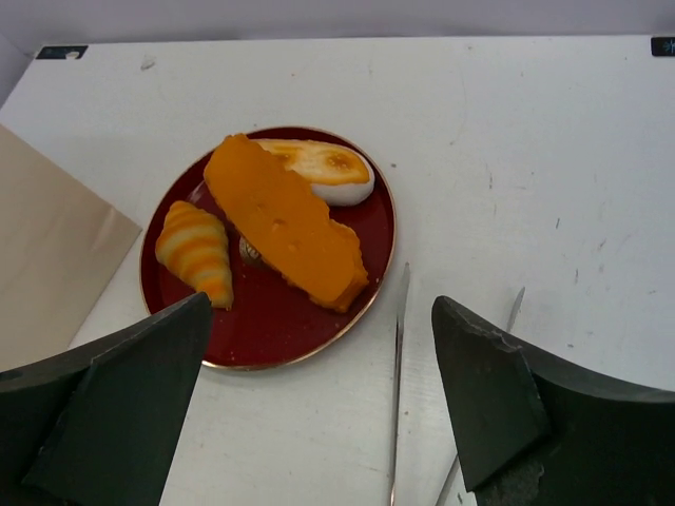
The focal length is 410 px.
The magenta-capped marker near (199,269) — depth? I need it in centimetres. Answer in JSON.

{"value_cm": null}

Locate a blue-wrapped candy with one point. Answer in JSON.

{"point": null}

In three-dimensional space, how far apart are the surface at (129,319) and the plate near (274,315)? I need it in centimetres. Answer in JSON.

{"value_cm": 18.3}

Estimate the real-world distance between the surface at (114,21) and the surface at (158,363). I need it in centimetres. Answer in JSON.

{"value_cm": 77.8}

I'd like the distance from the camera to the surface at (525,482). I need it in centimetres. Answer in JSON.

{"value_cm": 7.8}

